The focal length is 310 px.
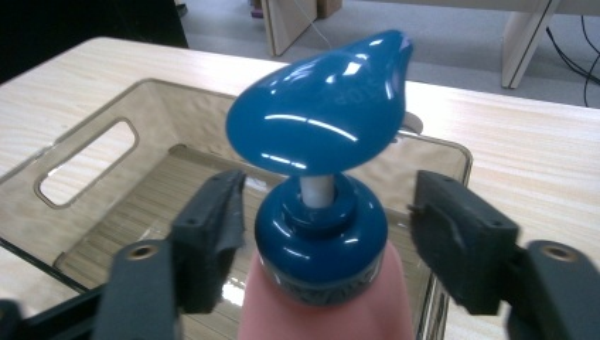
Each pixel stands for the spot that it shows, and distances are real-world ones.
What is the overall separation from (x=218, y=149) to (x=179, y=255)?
0.24m

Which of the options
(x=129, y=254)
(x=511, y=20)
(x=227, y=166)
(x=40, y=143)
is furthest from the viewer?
(x=511, y=20)

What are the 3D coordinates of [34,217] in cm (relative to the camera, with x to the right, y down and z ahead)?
(-18.5, 3.3, 21.4)

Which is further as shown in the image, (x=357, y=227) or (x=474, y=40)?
(x=474, y=40)

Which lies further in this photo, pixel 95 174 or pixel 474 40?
pixel 474 40

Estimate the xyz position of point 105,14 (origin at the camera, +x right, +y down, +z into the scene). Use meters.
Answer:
(-0.705, -0.562, 1.107)

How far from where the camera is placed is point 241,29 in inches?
82.65

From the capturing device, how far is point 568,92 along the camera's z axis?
1.36 meters

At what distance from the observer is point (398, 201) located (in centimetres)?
23.4

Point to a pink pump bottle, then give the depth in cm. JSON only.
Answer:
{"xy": [321, 241], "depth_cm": 6.6}

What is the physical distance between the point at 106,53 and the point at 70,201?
1.188 feet

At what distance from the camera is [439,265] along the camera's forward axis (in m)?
0.08

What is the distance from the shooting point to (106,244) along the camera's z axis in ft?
0.80

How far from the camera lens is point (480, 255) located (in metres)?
0.07

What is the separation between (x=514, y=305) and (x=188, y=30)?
247.2 cm

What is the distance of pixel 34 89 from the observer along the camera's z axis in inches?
16.91

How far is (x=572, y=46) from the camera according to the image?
1.61m

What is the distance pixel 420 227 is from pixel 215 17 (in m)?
2.55
